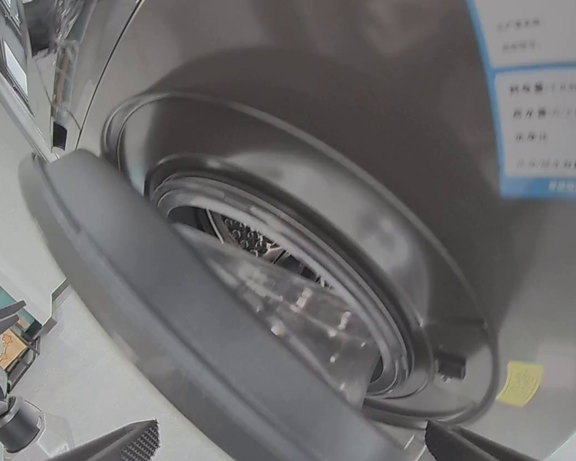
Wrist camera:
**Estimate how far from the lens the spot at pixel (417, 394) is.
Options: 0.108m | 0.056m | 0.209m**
0.209m

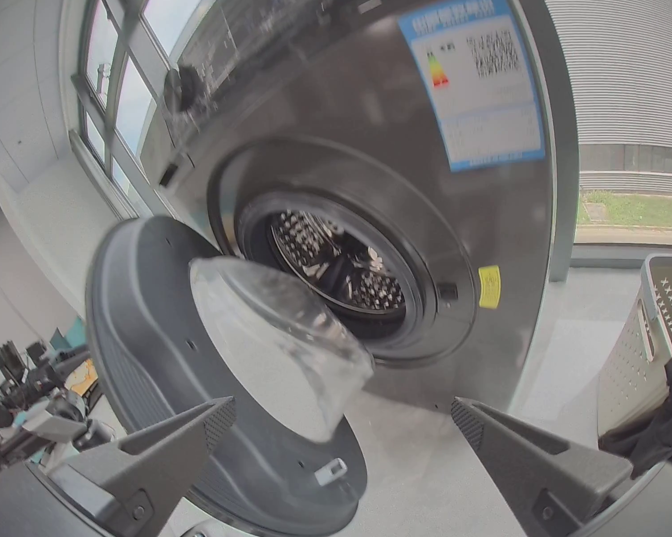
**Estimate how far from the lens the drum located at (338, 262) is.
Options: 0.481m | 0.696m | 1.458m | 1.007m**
0.696m

